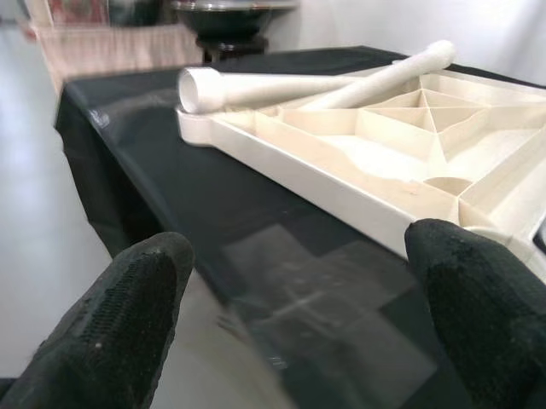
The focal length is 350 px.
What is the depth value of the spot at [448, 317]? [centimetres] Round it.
I'd estimate 8 centimetres.
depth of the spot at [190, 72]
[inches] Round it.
The camera is 15 inches from the spot at [190, 72].
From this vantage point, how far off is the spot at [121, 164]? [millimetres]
It's 402 millimetres away.
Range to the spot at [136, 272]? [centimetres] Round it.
Its depth is about 7 centimetres.
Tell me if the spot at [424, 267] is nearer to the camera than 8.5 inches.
yes
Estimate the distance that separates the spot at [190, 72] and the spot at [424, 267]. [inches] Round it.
~15 inches
